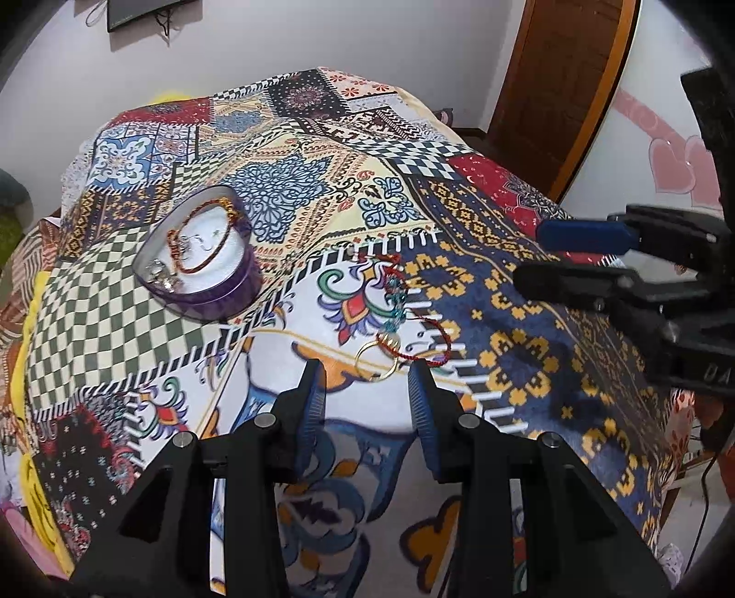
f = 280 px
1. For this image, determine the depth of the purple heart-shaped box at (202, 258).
16.5 cm
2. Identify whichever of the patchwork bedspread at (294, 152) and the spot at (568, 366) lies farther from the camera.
the patchwork bedspread at (294, 152)
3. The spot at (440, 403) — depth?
8.8 cm
